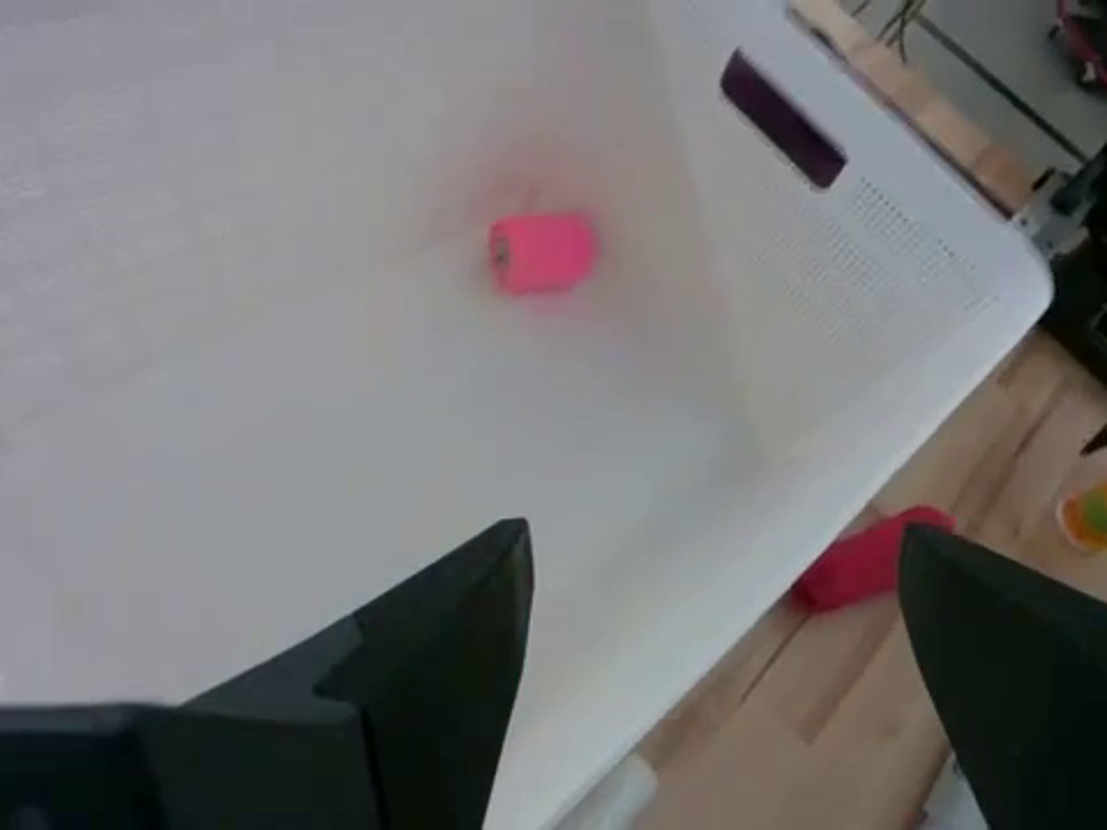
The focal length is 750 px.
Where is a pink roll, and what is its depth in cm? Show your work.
Pixel: (543, 245)
Endpoints: (492, 255), (594, 250)
Apparent span = √((594 − 492)² + (255 − 250)²) = 102 px
Physical span ≈ 6.6 cm
Depth = focal length × physical span / apparent span = 750 × 6.6 / 102 = 48.5 cm
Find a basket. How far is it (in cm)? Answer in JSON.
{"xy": [245, 400], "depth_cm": 41.3}
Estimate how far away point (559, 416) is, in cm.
48.0
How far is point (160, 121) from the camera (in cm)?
30.8
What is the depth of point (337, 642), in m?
0.07
